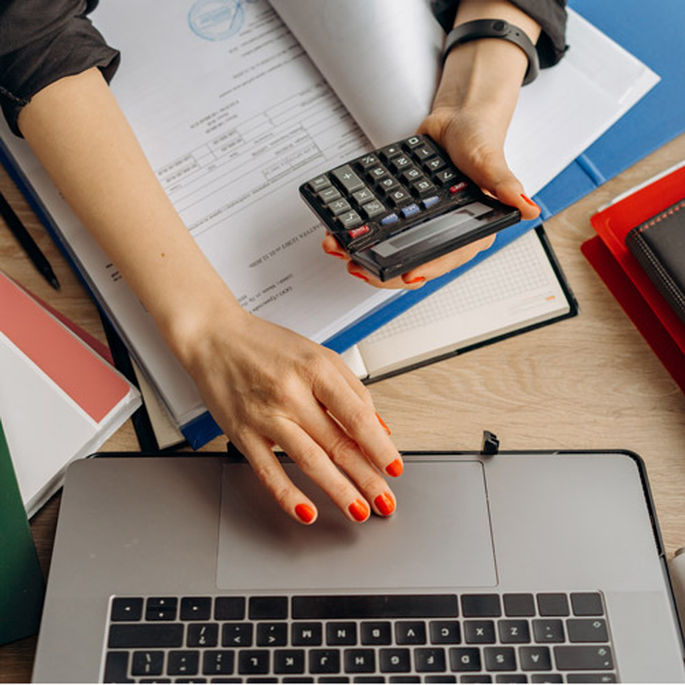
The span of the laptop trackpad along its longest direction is 15 cm.
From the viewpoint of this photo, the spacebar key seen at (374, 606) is 58 cm away.
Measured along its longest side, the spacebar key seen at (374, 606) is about 9 cm.
